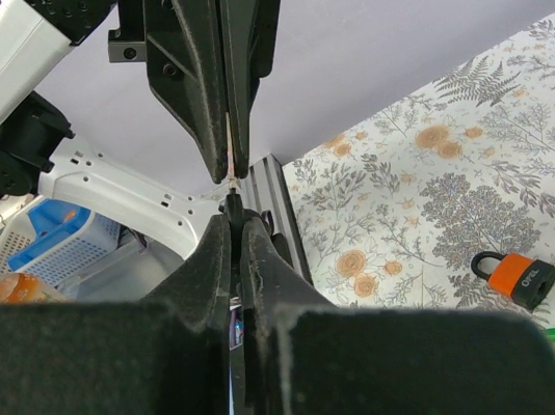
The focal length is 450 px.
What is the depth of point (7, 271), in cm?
99.8
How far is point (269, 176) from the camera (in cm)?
78.2
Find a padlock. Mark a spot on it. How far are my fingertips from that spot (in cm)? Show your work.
Where the fingertips would meet: at (238, 226), depth ≈ 14.9 cm
Padlock: at (523, 277), depth ≈ 41.0 cm
Forward = object depth − fingertip depth = 41.0 − 14.9 = 26.1 cm
Right of the fingertips ≈ 26.0 cm
Down from the fingertips ≈ 8.0 cm
Straight-line distance = √(forward² + right² + down²) = √(26.1² + 26.0² + 8.0²) = 37.7 cm
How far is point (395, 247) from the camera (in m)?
0.542
